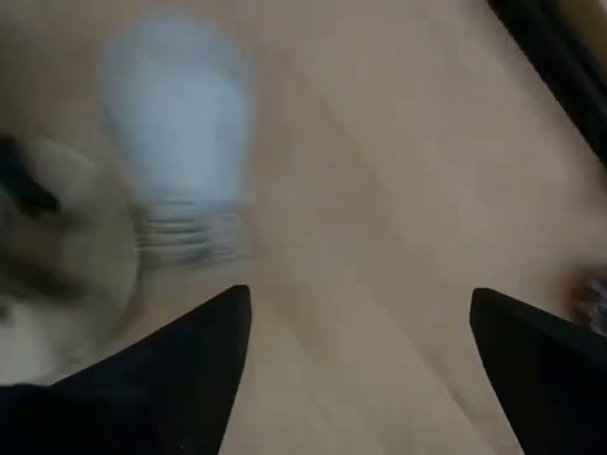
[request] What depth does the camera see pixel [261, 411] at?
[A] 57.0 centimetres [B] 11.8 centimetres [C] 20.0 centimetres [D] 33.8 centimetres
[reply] [C]
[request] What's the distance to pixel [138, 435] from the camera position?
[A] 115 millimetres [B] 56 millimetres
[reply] [B]
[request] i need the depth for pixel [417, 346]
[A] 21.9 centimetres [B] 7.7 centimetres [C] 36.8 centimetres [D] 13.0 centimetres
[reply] [A]
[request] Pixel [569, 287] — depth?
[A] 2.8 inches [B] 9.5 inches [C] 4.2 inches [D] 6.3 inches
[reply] [B]
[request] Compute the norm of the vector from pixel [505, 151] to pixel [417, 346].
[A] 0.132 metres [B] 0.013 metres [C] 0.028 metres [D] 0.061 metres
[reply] [A]
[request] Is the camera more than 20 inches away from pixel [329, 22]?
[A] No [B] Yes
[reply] [A]
